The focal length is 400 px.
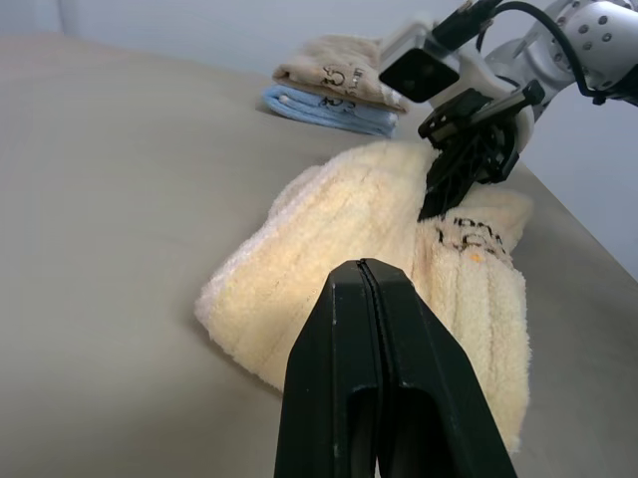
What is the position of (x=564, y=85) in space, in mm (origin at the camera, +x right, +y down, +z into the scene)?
(177, -113, 280)

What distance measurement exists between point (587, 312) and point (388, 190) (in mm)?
138

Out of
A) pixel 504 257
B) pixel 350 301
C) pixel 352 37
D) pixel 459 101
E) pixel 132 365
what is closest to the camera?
pixel 350 301

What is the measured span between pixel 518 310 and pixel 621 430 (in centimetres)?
6.8

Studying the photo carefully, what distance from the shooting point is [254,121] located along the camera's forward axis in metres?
0.418

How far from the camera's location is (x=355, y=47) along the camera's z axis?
448 millimetres

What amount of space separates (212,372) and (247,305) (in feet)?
0.090

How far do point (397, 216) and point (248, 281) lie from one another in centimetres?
8.4

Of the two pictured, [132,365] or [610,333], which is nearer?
[132,365]

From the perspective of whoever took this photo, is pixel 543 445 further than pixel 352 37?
No

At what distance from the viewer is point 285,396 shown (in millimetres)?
62

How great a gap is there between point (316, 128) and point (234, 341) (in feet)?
1.099

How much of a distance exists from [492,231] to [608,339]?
8.4 centimetres

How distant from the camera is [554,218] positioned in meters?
0.339

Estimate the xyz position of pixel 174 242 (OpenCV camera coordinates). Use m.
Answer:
(-0.077, 0.001, 0.209)

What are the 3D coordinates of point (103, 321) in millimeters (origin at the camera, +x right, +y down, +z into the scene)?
(-88, 33, 158)

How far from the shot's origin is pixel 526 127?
246 millimetres

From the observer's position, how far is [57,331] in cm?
15.1

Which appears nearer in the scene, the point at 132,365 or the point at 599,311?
the point at 132,365

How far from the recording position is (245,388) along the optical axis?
0.459 ft

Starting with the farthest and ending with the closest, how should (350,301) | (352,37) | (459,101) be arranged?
(352,37)
(459,101)
(350,301)

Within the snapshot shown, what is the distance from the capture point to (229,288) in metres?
0.153

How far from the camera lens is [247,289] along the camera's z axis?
0.153 m
